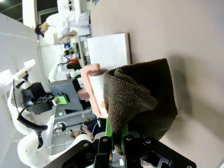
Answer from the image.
range to the cloth at column 143, row 94 (cm): 11.3
range to the point at column 29, row 31 (cm): 388.4
range to the point at column 131, row 48 (cm): 29.3
range to the point at column 16, row 133 (cm): 200.8
